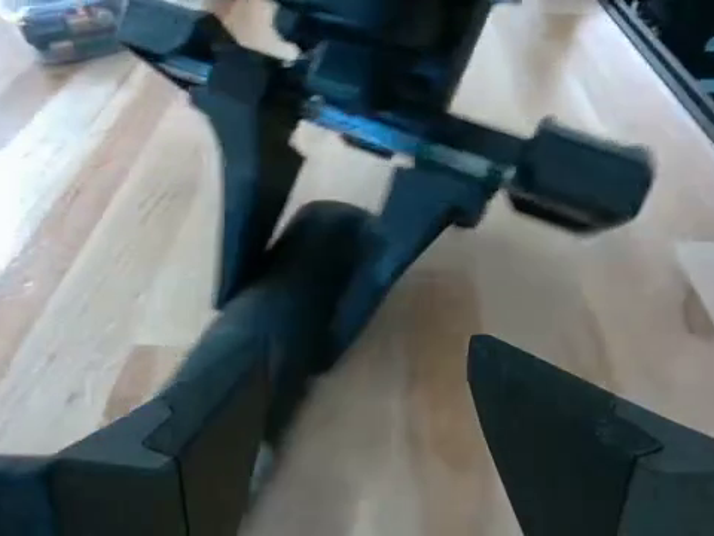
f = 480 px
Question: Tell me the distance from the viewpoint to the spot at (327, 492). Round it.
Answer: 6 in

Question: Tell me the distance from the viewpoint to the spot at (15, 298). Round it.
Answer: 8 in

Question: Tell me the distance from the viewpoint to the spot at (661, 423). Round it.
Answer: 3 in

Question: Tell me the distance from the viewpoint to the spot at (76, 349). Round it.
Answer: 7 in

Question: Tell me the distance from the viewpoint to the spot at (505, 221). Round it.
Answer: 9 in

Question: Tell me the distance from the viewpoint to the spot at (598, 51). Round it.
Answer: 14 in

